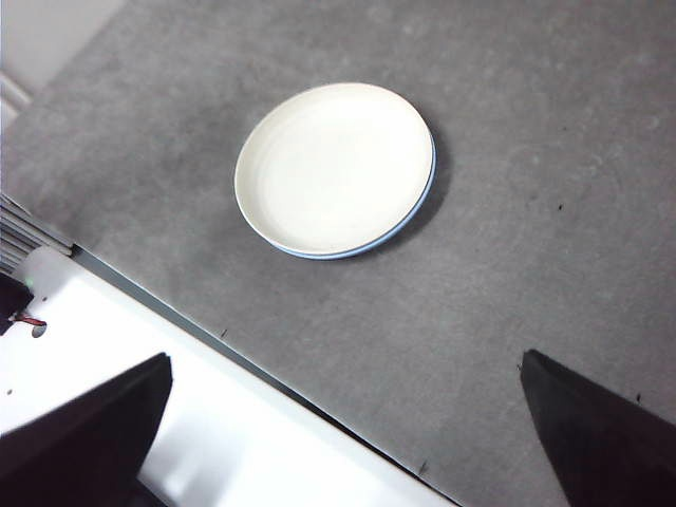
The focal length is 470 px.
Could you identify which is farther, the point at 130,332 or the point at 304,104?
the point at 304,104

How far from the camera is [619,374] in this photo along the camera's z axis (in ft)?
1.145

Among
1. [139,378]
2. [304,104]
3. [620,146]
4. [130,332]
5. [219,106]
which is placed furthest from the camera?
[219,106]

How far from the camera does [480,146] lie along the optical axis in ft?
1.550

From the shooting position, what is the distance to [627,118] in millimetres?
442

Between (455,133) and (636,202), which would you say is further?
(455,133)

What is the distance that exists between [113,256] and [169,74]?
285 millimetres

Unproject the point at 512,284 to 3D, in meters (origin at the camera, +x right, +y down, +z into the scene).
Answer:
(0.140, 0.028, 0.400)

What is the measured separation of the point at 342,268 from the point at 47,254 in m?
0.371

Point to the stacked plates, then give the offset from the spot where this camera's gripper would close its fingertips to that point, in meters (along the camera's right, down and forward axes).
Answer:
(336, 170), offset (-0.012, -0.115, 0.377)

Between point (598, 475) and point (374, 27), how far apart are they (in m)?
0.601

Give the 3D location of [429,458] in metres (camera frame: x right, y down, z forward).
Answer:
(0.062, 0.155, 0.359)

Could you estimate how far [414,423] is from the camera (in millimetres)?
373

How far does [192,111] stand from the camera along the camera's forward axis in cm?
62.2

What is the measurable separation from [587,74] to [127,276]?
20.65 inches

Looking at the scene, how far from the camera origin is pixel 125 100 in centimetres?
67.3

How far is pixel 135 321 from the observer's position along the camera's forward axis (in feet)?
1.608

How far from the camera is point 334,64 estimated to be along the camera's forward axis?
588mm
